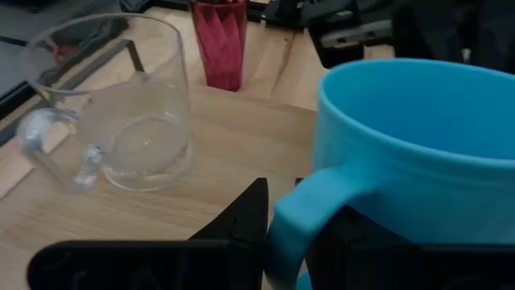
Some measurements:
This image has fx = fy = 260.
Operator: Sweeping a vertical line from the image's left edge toward its right, would it reach the red cup near (219, 15) before the blue mug near (414, 155)?
Robot: yes
Operator: Rejecting the object shown lower in the frame, which of the blue mug near (414, 155) or the red cup near (219, 15) would be chosen?
Robot: the red cup
Operator: Which is nearer to bumping into the top border of the picture: the red cup near (219, 15) or the blue mug near (414, 155)?
Robot: the red cup
